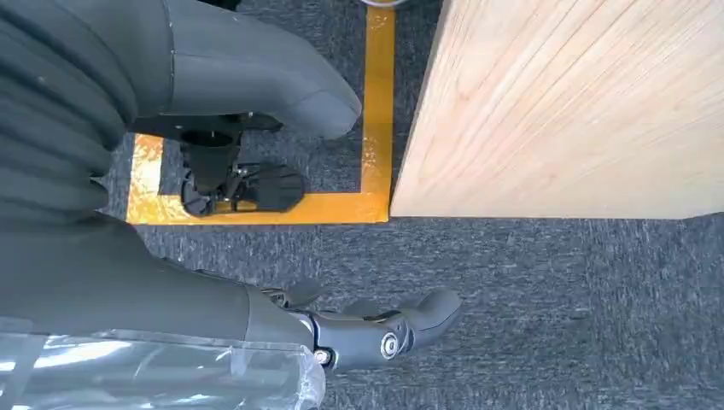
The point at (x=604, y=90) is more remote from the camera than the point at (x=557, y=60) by 35 millimetres.
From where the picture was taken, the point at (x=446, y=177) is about 475 millimetres away.
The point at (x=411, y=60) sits 833 millimetres from the camera.
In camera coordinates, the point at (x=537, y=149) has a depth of 373 millimetres.
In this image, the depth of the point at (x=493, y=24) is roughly 192 millimetres.
